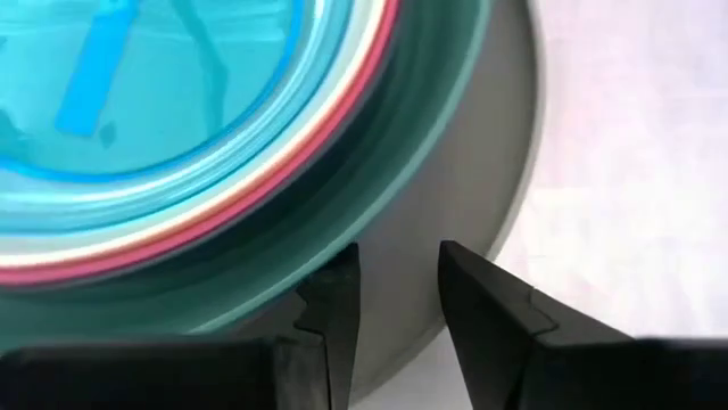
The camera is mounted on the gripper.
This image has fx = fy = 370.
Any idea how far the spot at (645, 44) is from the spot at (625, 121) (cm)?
3.5 cm
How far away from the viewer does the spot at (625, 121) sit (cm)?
13.3 cm
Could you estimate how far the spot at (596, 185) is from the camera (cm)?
12.7 cm
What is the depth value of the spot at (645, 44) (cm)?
14.1 cm
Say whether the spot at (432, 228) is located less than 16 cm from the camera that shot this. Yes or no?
Yes
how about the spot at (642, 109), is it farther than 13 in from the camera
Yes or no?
No
